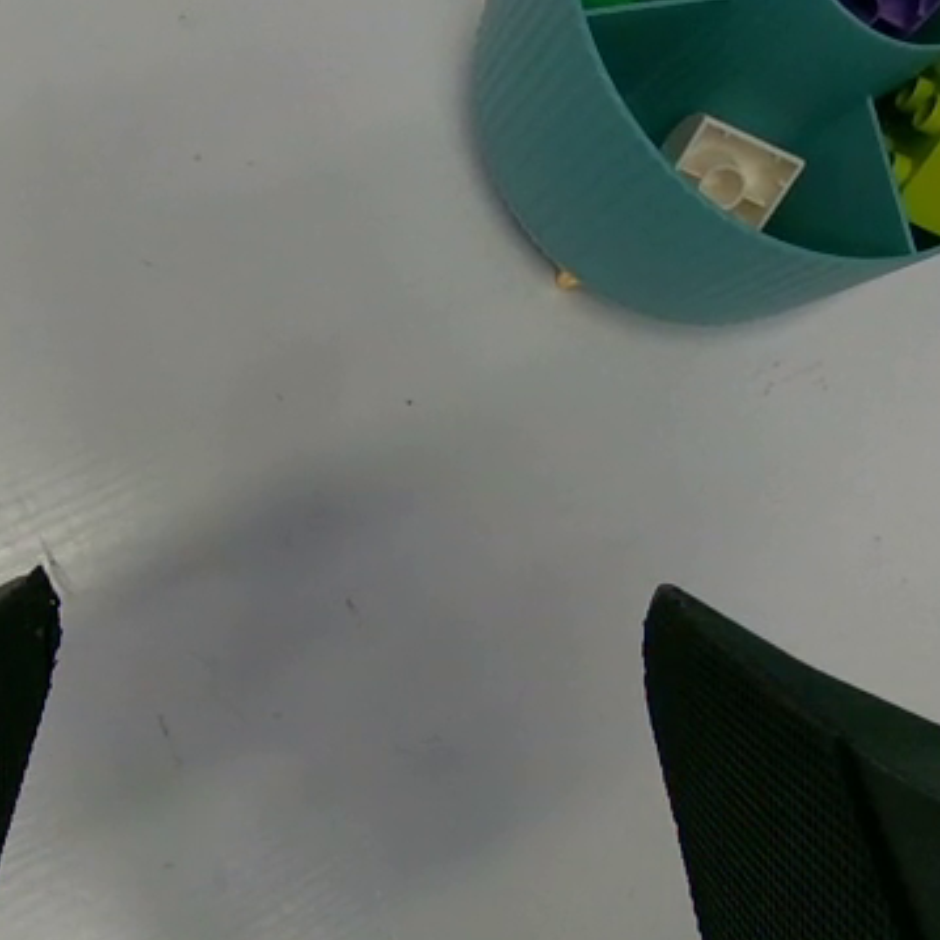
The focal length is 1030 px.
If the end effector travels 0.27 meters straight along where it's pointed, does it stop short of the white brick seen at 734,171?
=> no
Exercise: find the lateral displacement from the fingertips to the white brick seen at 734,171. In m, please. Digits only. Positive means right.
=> +0.098
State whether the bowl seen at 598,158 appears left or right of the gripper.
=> right
